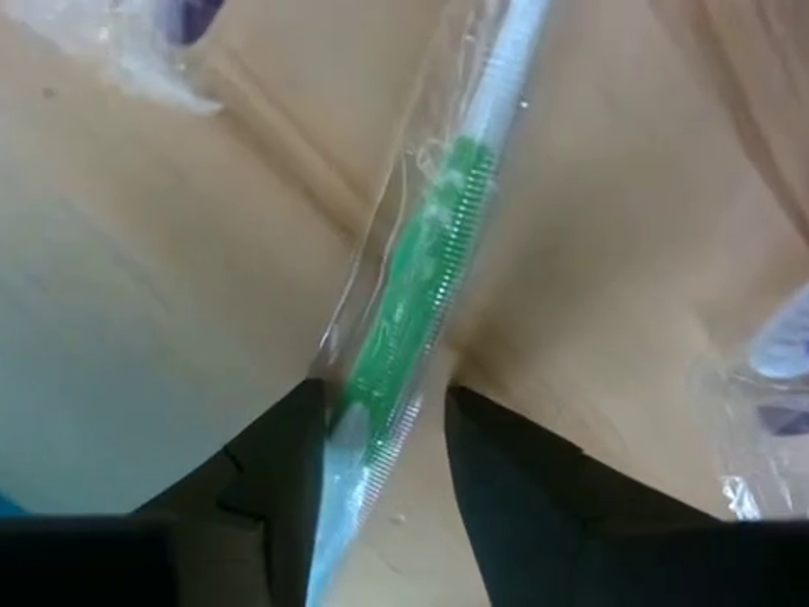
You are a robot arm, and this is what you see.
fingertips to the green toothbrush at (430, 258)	3.5 cm
